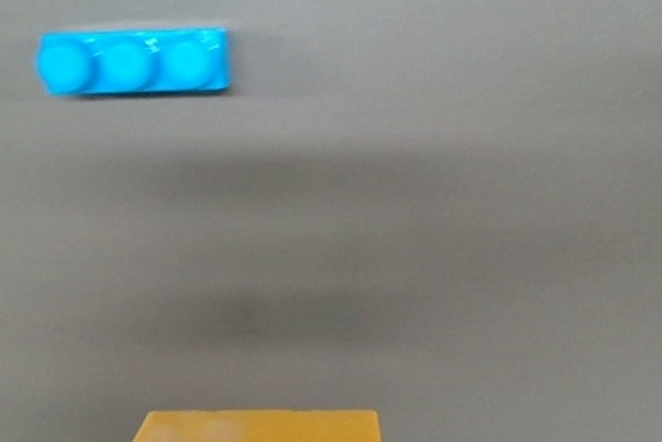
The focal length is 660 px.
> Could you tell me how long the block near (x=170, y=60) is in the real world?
96 mm
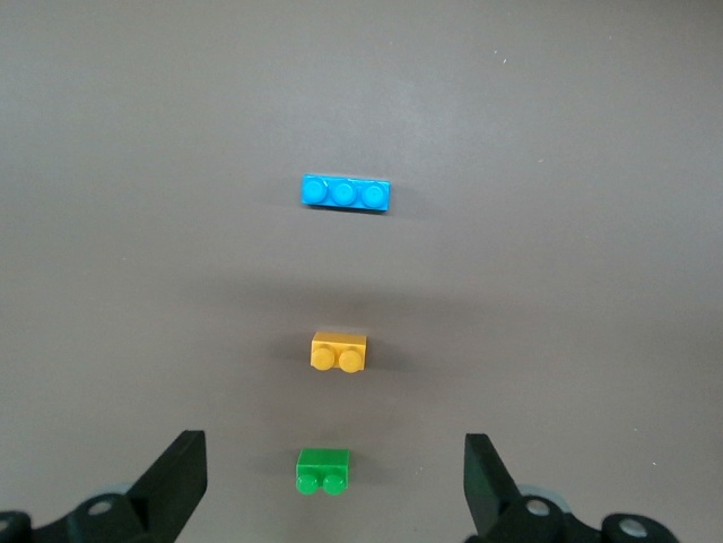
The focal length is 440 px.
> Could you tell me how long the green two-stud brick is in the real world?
64 mm
